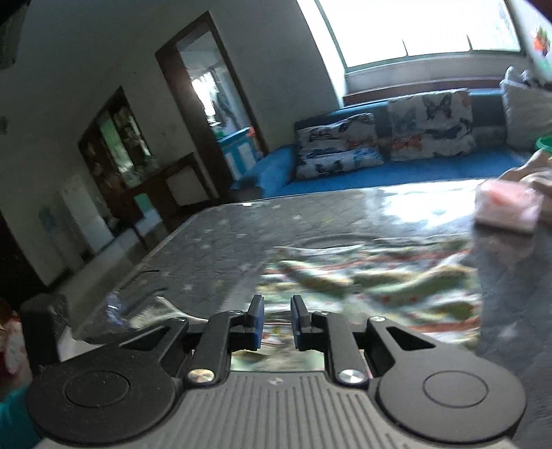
How far does the camera sit from the shirt at (379, 287) in millimetres? Leave out the unit. -> 318
How far does the camera sit from the table at (214, 249) in millimetres? Leave out the unit. -> 609
How far does the camera sit from point (157, 330) in millimetres? Leave out the unit. -> 80
How far does the camera sit from point (400, 206) in millimetres? Leave out the unit. -> 466
How far does the camera sit from point (308, 258) in millimetres? Leave out the unit. -> 438
